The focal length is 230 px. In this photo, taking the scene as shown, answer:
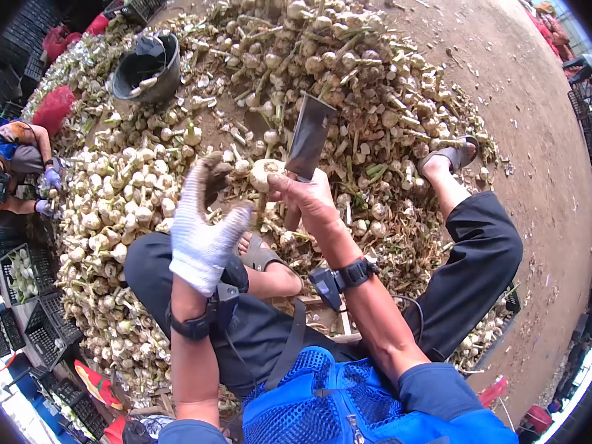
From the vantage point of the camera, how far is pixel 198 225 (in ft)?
0.72

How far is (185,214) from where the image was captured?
22.2 centimetres

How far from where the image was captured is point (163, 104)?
0.69 metres

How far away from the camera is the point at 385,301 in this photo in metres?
0.33

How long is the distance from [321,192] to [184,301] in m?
0.25

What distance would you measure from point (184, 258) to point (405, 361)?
333 mm

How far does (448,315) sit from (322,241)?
26.9cm

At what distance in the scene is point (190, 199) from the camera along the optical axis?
0.22 metres

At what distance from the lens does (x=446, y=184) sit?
524 mm

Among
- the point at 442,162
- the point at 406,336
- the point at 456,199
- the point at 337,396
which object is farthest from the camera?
the point at 442,162

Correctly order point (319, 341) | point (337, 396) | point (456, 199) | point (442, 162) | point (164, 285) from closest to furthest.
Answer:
point (337, 396)
point (164, 285)
point (319, 341)
point (456, 199)
point (442, 162)

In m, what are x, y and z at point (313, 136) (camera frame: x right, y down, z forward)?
(0.026, -0.123, 0.311)

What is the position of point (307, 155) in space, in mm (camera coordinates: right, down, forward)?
(18, -101, 334)

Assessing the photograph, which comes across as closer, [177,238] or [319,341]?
[177,238]

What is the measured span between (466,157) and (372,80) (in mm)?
421

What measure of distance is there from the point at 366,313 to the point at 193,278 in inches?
10.54

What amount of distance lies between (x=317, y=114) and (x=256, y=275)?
363 mm

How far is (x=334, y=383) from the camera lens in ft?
1.03

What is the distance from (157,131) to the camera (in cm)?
69.7

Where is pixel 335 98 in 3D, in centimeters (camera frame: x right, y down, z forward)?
(10.9, -34.1, 55.6)

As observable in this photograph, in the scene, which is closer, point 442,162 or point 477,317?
point 477,317

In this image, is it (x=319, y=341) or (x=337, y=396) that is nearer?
(x=337, y=396)

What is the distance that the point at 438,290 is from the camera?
338mm
